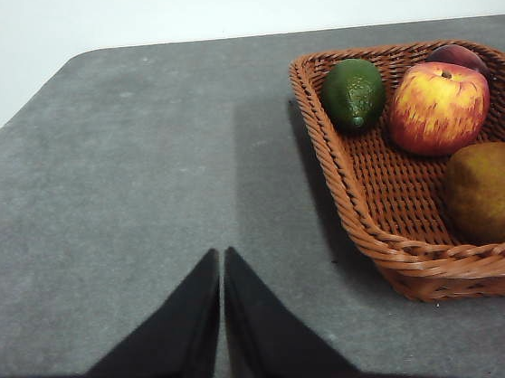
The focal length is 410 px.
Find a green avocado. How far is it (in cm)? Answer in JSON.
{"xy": [353, 97], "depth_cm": 35.4}
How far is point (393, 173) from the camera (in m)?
0.327
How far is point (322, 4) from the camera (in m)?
0.675
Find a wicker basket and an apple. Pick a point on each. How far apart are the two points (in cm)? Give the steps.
Wicker basket: pixel (385, 188), depth ≈ 31.2 cm
Apple: pixel (439, 102), depth ≈ 30.2 cm
Difference in the image plane ≈ 7.3 cm
Depth difference = 31.2 - 30.2 = 1.0 cm
Total distance = √(difference in the image plane² + depth difference²) = √(7.3² + 1.0²) = 7.4 cm
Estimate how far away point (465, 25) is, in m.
0.653
